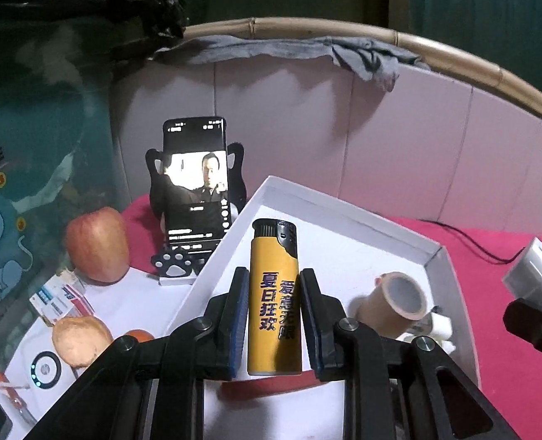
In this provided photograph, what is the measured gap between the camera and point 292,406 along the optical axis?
147 millimetres

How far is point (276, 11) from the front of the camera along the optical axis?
0.406 metres

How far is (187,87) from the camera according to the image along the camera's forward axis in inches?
13.26

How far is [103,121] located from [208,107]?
17.0 cm

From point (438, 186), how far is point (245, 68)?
14.09 inches

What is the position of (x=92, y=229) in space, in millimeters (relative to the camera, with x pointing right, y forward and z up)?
(-187, 222, -11)

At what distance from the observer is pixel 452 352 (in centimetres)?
18.4

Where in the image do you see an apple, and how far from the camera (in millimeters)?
[98,245], 223 millimeters

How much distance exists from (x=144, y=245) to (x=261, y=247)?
25.3 centimetres

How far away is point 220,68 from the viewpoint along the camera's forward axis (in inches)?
12.50

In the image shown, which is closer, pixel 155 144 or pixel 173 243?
pixel 173 243

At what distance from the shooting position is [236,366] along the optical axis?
2.81 inches

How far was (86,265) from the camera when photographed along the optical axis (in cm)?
22.3

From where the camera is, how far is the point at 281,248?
0.126m

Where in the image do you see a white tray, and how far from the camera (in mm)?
[343,203], 298 mm

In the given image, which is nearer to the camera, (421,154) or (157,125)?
(421,154)

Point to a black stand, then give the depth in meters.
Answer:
[236, 178], 0.312 meters

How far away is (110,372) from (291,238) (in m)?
0.103

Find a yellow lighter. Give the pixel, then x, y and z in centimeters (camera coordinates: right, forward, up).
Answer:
(274, 301), at (0.2, 11.0, -3.6)

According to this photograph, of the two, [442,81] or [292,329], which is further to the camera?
[442,81]

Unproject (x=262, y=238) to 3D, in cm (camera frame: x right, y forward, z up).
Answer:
(-0.4, 13.0, -0.9)
